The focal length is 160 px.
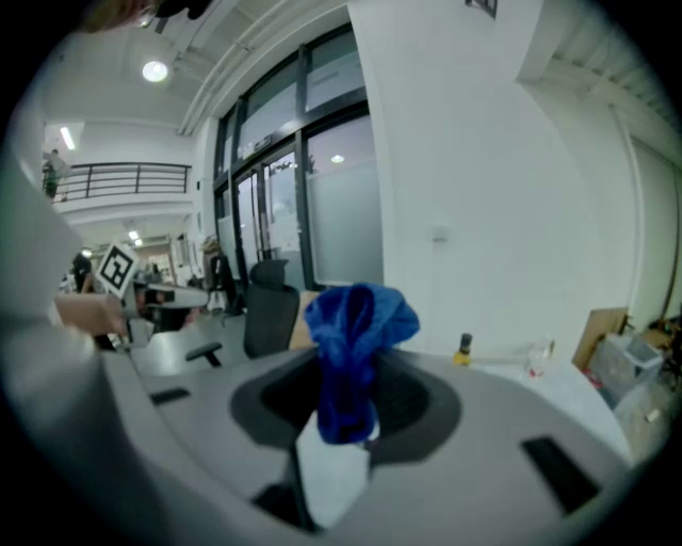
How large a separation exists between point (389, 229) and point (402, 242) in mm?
122

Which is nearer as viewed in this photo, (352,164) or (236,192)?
(352,164)

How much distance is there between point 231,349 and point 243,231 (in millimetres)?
1851

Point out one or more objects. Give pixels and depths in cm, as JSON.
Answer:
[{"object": "blue cloth", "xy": [358, 321], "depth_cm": 9.3}]

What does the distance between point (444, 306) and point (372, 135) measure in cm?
159.8

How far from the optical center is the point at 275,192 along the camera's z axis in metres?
1.965

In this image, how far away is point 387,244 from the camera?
3.543 feet

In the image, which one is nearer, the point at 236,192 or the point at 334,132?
the point at 334,132

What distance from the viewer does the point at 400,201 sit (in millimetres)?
988

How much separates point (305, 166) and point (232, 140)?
224.9 centimetres

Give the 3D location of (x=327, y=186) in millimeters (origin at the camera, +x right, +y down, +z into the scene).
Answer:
(-191, -864, 1596)

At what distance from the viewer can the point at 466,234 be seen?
831 mm

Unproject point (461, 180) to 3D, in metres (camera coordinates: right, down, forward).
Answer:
(0.705, -0.526, 0.779)

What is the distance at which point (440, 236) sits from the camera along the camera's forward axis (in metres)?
0.909

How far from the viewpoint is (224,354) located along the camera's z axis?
1.665m

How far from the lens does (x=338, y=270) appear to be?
1.725 metres

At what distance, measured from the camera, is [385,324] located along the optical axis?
0.090m

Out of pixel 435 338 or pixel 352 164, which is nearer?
pixel 435 338
